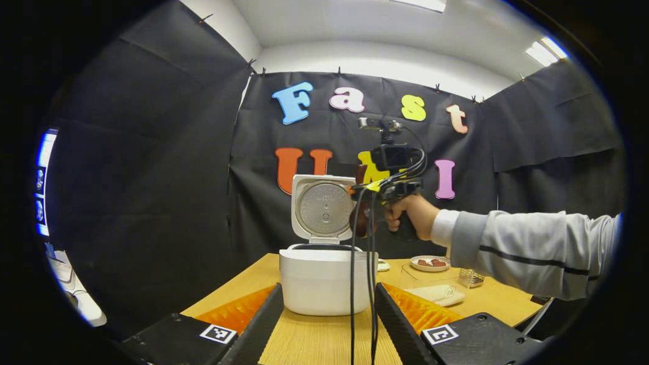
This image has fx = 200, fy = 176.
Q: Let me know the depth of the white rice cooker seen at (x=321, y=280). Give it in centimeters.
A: 34.4 centimeters.
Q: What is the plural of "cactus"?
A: Cacti or cactuses
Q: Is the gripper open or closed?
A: The gripper is open, with its two orange fingers apart.
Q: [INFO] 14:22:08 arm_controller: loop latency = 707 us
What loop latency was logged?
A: The logged loop latency was 707 us.
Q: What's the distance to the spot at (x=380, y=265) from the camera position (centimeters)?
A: 71.4 centimeters.
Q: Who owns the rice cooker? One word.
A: Unknown
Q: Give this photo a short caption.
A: Arm reaching past an open rice cooker
